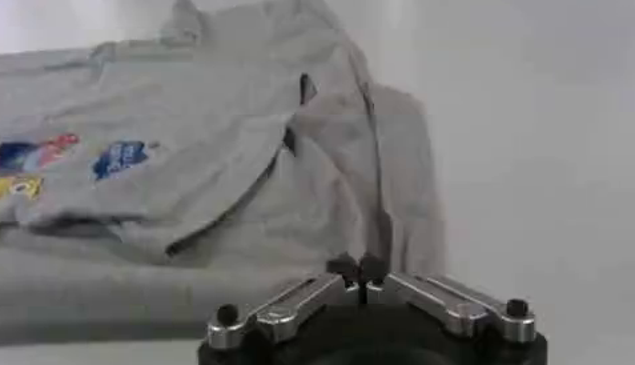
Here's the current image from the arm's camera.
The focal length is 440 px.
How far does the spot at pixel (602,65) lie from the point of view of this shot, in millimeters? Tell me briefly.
In camera coordinates, the spot at pixel (602,65) has a depth of 386mm.
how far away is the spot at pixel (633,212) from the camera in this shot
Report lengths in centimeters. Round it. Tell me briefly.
The depth of the spot at pixel (633,212) is 26cm.
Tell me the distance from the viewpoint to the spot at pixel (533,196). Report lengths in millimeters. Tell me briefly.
Relative to the camera, the spot at pixel (533,196) sits at a depth of 278mm.
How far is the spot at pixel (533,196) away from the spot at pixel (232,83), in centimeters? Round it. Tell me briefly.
The Euclidean distance from the spot at pixel (533,196) to the spot at pixel (232,83) measures 27cm.
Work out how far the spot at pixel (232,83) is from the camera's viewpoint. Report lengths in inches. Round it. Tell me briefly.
The estimated depth of the spot at pixel (232,83) from the camera is 16in.
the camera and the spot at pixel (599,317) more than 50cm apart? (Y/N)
N
